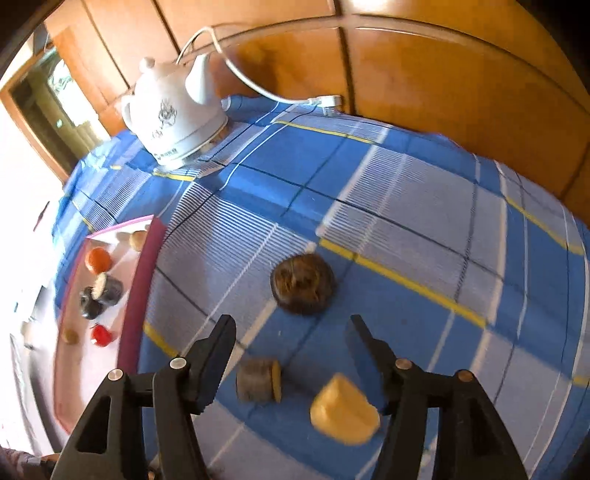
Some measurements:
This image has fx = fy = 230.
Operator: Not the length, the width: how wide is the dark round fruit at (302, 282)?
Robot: That'd be about 46 mm.
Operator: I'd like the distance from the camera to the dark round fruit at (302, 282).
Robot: Roughly 156 mm.
